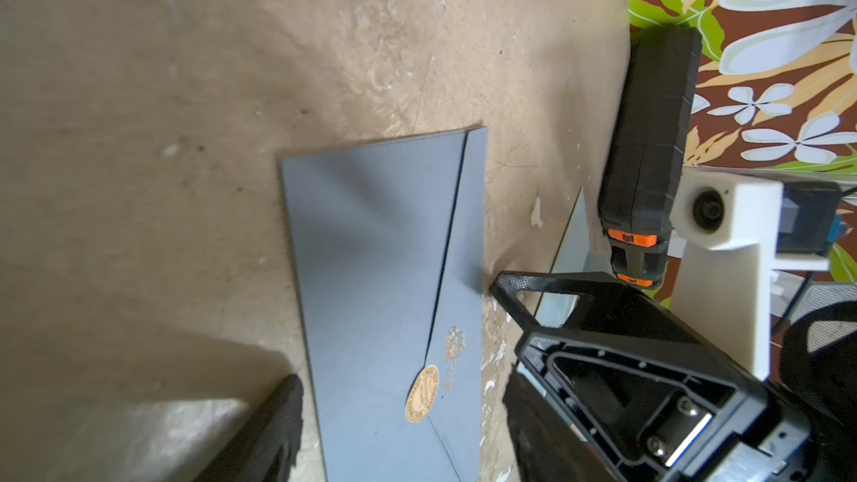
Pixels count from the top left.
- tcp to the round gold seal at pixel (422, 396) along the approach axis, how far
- 37 millimeters
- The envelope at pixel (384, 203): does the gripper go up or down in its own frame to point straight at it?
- up
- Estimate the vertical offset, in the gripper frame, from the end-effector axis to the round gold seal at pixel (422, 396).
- down: 55 millimeters
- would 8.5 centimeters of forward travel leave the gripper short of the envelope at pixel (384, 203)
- no
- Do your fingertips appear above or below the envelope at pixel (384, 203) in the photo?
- below
